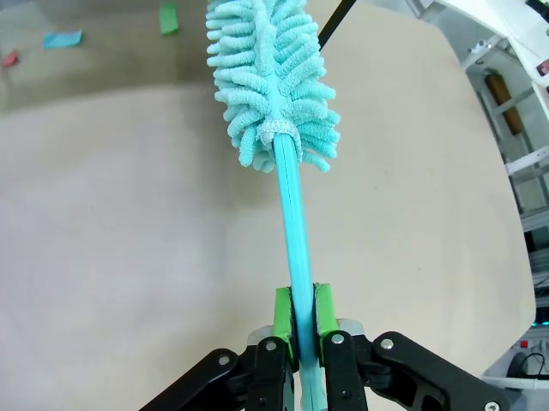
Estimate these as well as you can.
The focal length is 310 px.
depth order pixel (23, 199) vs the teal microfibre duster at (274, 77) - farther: pixel (23, 199)
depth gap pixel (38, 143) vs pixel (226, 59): 7.0 centimetres
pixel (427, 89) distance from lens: 41.5 centimetres
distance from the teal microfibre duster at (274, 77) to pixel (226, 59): 2.8 centimetres
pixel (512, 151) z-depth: 194.0 centimetres
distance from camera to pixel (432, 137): 38.8 centimetres
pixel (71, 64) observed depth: 24.1 centimetres
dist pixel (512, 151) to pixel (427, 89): 223.6 centimetres
